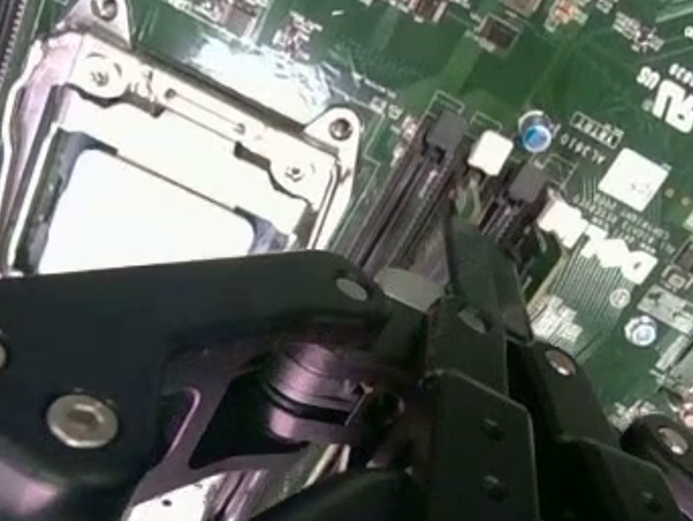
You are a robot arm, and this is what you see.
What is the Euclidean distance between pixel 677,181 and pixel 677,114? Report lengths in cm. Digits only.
1.6
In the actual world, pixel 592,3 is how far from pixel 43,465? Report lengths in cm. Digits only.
14.8
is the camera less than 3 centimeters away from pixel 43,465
No.
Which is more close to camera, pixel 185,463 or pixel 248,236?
pixel 185,463
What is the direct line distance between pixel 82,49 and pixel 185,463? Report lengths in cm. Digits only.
11.0
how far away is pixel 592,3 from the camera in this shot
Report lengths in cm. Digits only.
17.1
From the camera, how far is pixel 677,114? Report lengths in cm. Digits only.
18.0
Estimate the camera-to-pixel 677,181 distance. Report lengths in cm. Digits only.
18.6
